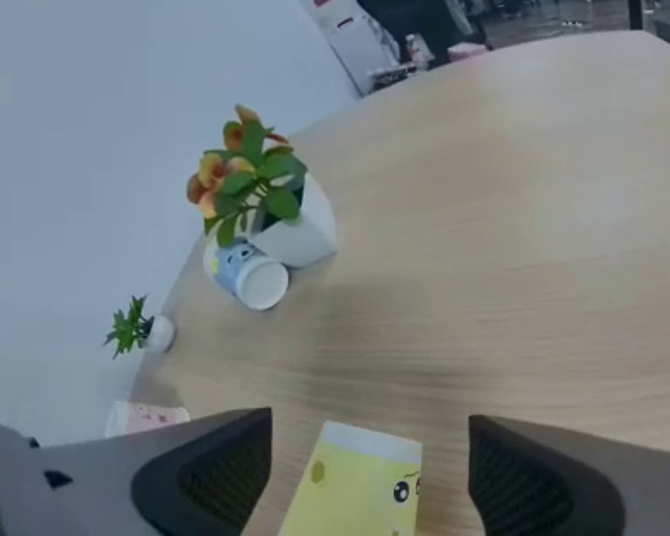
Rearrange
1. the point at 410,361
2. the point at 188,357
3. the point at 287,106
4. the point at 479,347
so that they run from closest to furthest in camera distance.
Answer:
1. the point at 479,347
2. the point at 410,361
3. the point at 188,357
4. the point at 287,106

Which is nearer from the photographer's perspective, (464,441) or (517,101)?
(464,441)

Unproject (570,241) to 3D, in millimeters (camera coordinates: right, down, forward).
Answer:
(159, -21, 133)

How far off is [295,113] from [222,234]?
40.98 inches

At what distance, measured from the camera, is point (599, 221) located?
4.91 inches

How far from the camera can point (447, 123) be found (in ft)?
0.93

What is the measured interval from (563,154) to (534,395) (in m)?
0.21

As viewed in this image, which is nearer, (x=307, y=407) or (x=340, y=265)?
(x=307, y=407)

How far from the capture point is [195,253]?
0.56m

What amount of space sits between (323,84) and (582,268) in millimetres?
1569

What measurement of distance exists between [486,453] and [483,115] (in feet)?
1.11

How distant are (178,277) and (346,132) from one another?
474 millimetres

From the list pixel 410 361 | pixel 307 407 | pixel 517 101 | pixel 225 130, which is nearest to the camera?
pixel 410 361

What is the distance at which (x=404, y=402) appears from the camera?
0.15 metres

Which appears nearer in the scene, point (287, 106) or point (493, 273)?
point (493, 273)

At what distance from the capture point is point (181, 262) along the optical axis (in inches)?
23.69

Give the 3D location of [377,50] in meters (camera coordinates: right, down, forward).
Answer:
(0.240, -1.447, 1.416)

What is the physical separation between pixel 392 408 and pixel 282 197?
17.7cm

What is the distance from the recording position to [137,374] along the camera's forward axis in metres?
0.45

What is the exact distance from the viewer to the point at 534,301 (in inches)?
5.13

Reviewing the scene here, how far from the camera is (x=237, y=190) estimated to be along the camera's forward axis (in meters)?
0.20

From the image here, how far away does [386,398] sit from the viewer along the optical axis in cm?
15.4

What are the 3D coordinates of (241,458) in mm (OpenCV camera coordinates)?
(-31, 58, 66)
